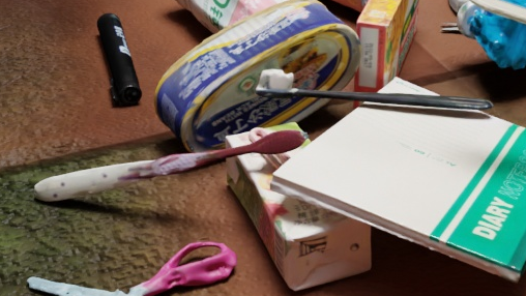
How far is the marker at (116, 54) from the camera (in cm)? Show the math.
Edge pixels: (109, 12), (128, 106)
Actual size parallel to the image plane ≈ 7.8 cm
Size in pixels = √((128 − 109)² + (106 − 12)²) = 96 px
Focal length ≈ 950 px
Distance from the camera = focal length × actual size / size in pixels = 950 × 7.8 / 96 = 77.2 cm
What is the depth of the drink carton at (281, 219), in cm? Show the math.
Edge pixels: (253, 129), (341, 279)
Actual size parallel to the image plane ≈ 10.8 cm
Size in pixels = √((341 − 253)² + (279 − 129)²) = 174 px
Distance from the camera = focal length × actual size / size in pixels = 950 × 10.8 / 174 = 59.0 cm
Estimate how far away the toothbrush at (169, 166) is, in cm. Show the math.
Edge pixels: (34, 193), (304, 134)
Actual size parallel to the image plane ≈ 17.4 cm
Size in pixels = √((304 − 34)² + (193 − 134)²) = 276 px
Distance from the camera = focal length × actual size / size in pixels = 950 × 17.4 / 276 = 59.9 cm
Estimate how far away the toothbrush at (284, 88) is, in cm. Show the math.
Edge pixels: (257, 83), (489, 101)
Actual size parallel to the image plane ≈ 16.2 cm
Size in pixels = √((489 − 257)² + (101 − 83)²) = 233 px
Distance from the camera = focal length × actual size / size in pixels = 950 × 16.2 / 233 = 66.1 cm
